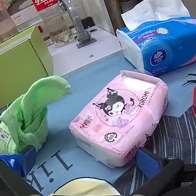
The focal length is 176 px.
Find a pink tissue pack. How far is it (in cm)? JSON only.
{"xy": [119, 115], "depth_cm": 16.5}
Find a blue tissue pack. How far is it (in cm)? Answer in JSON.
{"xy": [169, 45], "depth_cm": 21.1}
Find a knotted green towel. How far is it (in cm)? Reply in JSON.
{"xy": [30, 115], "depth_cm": 20.1}
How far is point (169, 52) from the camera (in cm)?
21.8
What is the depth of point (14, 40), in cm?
38.9
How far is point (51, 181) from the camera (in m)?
0.179
